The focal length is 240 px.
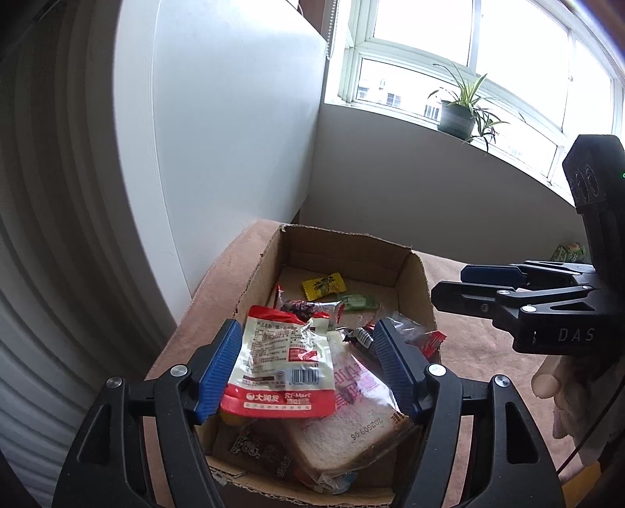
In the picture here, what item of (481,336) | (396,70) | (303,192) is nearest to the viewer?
(481,336)

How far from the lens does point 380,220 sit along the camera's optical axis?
774mm

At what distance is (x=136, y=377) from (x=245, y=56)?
0.490m

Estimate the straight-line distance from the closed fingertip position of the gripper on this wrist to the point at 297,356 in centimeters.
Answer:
4.6

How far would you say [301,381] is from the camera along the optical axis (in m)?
0.147

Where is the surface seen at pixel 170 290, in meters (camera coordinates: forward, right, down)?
(0.191, -0.123, 0.027)

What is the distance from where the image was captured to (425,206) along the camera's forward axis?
704mm

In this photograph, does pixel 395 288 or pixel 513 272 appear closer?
pixel 513 272

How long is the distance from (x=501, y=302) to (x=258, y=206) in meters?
0.366

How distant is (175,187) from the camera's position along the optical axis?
0.176 meters

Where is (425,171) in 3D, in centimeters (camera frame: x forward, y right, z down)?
(64.1, 36.1, -27.0)

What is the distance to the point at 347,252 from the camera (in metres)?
0.282

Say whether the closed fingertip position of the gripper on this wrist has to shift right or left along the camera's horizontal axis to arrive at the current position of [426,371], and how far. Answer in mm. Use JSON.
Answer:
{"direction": "right", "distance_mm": 43}

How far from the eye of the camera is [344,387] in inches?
5.69

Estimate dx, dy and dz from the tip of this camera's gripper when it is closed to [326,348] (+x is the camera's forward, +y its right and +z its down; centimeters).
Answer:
(4.1, 1.4, 3.2)

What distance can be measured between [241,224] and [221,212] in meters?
0.071

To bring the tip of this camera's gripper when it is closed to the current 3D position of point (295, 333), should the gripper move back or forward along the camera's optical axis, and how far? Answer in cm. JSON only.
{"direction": "forward", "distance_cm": 4.9}

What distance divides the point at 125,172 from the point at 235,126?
16.9 centimetres

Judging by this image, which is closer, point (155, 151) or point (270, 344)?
point (155, 151)

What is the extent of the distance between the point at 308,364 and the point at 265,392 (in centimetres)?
3.6

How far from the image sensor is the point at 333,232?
27.2 cm

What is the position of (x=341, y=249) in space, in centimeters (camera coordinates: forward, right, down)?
(28.2, 4.0, -1.2)

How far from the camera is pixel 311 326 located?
0.622ft

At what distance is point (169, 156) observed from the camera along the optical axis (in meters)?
0.155

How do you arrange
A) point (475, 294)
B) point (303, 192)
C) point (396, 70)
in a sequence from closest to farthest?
point (475, 294) → point (303, 192) → point (396, 70)

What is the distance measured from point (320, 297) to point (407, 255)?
0.370ft

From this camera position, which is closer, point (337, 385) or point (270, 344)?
point (337, 385)
